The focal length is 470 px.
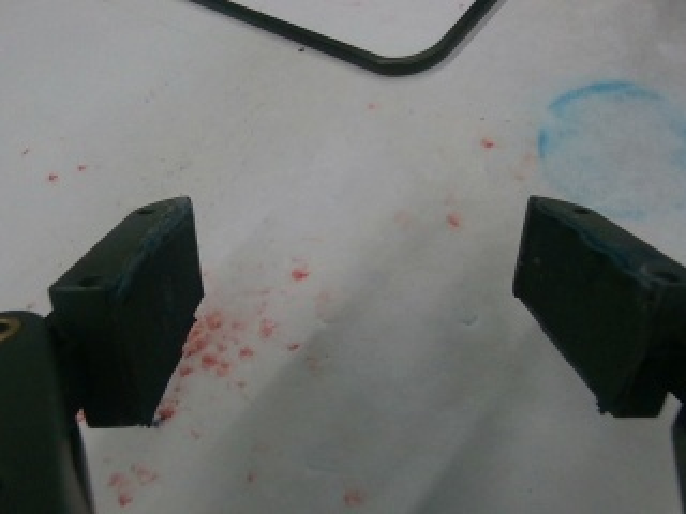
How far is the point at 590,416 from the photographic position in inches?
3.99

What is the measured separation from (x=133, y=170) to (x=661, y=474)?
6.83 inches

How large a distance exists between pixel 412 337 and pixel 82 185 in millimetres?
131

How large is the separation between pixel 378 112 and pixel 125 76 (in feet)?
0.374

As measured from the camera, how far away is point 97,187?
0.542 feet

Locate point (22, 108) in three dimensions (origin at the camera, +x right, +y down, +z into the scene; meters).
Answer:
(-0.139, -0.065, 0.198)

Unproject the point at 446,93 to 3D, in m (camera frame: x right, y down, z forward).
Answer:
(0.034, -0.054, 0.153)

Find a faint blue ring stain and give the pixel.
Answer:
[633,144]

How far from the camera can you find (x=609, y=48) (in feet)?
0.488

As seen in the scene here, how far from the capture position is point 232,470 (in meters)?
0.110

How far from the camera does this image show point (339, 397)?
114 mm

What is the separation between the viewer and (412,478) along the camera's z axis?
0.336 ft

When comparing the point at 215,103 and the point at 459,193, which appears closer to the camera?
the point at 459,193

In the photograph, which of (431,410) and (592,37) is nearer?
(431,410)

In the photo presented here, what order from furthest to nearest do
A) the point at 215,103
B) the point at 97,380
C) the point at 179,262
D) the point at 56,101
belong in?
1. the point at 56,101
2. the point at 215,103
3. the point at 179,262
4. the point at 97,380

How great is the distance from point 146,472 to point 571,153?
0.142 meters

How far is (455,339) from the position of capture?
0.377ft

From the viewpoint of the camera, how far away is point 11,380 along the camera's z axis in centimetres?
6.2
